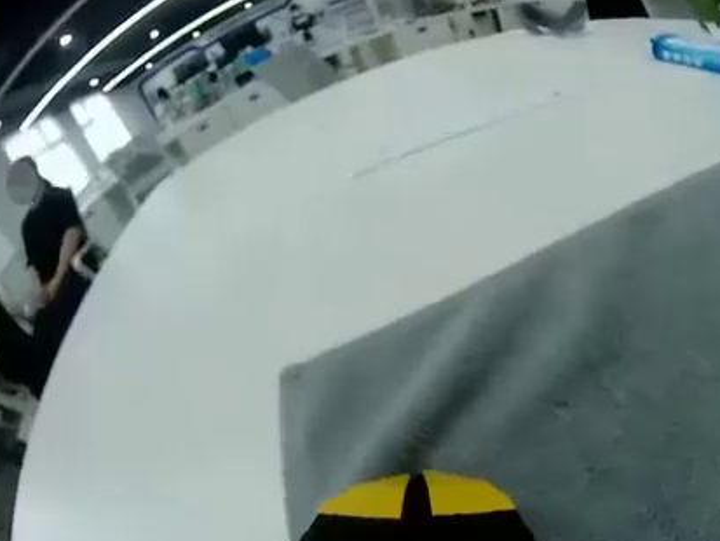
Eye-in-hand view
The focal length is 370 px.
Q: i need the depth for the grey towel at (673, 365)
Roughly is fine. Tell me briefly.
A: About 4 inches from the camera.
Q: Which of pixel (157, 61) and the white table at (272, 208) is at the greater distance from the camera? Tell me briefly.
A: It would be pixel (157, 61).
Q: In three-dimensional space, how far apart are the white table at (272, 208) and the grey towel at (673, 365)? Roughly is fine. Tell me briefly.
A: Just about 13 inches.
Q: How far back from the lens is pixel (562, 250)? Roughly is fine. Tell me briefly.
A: Approximately 6 inches.
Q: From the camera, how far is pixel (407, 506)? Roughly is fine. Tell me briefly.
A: It's about 3 inches away.
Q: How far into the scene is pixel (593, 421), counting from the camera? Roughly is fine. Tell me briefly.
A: 4 inches from the camera.
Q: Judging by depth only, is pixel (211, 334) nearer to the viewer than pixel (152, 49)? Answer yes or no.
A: yes
